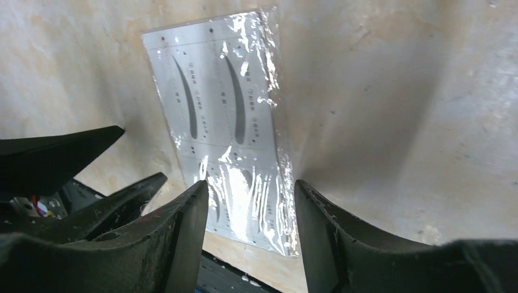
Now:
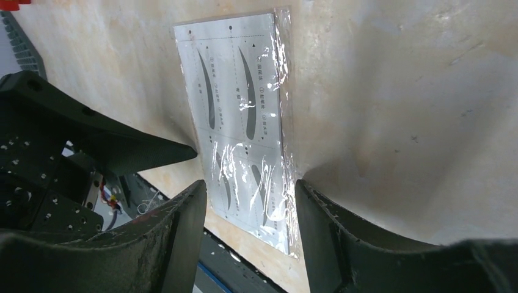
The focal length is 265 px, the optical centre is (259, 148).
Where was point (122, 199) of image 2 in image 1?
[62, 212]
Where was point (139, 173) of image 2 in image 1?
[80, 180]
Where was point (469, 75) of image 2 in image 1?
[366, 57]
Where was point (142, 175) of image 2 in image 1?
[83, 182]
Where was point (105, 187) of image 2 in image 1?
[39, 202]
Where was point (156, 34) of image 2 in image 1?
[89, 31]
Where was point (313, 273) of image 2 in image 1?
on the gripper
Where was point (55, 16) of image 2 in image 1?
out of view
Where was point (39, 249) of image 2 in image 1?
on the gripper
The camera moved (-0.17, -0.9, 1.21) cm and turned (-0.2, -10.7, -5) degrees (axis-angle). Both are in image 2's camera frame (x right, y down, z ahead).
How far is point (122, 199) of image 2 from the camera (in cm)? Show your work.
Match in image 1: (62, 212)
Lens distortion: small
Without the rotation = (62, 212) rotated by (0.2, 10.7, 5) degrees = (126, 191)
Disparity in y = 191 - 199 = -8 px, too small to triangulate
Estimated depth ≈ 41.3 cm
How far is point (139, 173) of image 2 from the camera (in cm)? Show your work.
Match in image 1: (80, 180)
Lens distortion: small
Without the rotation = (80, 180) rotated by (0.2, 10.7, 5) degrees = (143, 164)
Disparity in y = 164 - 173 = -9 px, too small to triangulate
Estimated depth ≈ 33.5 cm
